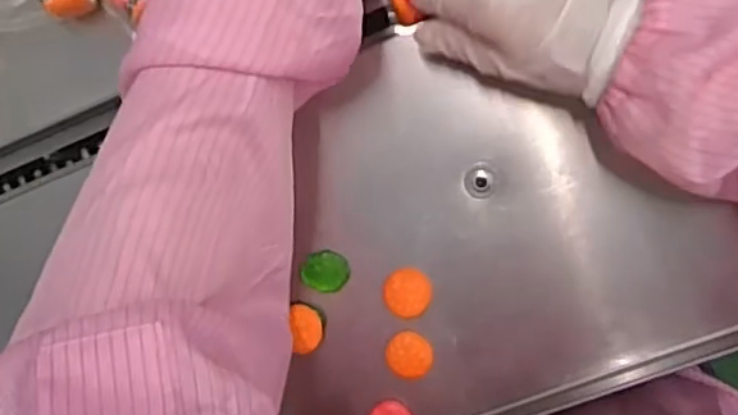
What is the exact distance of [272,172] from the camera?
0.352 metres

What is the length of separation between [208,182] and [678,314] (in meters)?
0.274

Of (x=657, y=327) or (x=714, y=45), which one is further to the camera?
(x=657, y=327)

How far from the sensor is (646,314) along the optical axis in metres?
0.418

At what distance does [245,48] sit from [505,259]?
0.198m

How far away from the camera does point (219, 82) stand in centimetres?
32.2

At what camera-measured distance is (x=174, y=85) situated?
0.322 m

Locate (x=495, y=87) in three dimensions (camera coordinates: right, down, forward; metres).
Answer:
(0.072, -0.068, 0.411)

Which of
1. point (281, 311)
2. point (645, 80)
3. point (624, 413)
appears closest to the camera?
point (645, 80)

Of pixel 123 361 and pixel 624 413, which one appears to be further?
pixel 624 413

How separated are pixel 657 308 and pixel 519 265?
0.271ft

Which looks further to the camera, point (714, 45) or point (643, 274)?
point (643, 274)

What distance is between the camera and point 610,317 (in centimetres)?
42.1

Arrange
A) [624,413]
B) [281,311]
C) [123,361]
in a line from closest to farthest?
[123,361] < [281,311] < [624,413]

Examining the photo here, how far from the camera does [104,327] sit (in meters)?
0.288

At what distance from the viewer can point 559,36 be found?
336 millimetres

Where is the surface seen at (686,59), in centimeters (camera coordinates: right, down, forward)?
(13.6, -6.3, 30.5)

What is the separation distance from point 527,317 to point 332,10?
8.41 inches

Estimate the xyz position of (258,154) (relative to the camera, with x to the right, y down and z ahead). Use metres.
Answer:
(-0.051, -0.025, 0.342)

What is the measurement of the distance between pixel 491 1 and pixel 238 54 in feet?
0.390

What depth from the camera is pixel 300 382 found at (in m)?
0.460

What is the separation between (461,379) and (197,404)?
0.196 metres

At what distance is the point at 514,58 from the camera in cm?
35.1
